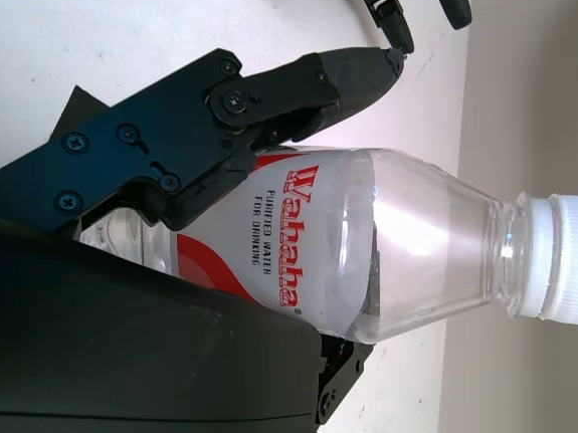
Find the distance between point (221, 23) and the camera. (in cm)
24.3 centimetres.
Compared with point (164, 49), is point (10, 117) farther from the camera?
No.
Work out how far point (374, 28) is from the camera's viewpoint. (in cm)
43.7 centimetres.
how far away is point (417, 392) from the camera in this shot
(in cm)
53.8 centimetres.
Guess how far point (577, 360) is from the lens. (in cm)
55.0 centimetres.
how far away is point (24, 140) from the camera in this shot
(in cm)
15.3 centimetres.
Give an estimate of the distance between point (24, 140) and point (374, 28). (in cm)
38.8 centimetres.
